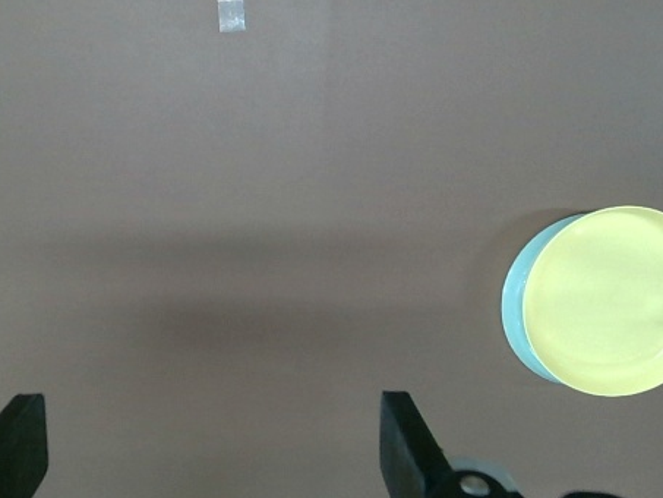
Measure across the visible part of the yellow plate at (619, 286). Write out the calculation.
Actual size ~ 18.4 cm
Edges: (618, 207), (618, 394)
Size in pixels = 394 - 207 = 187 px
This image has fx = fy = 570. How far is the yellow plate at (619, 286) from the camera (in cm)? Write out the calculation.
Distance = focal length * actual size / size in pixels = 570 * 18.4 / 187 = 56.1 cm
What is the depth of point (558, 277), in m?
0.54
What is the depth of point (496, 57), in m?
0.53
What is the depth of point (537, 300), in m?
0.55
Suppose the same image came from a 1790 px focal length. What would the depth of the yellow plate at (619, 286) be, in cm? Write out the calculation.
Distance = focal length * actual size / size in pixels = 1790 * 18.4 / 187 = 176.1 cm
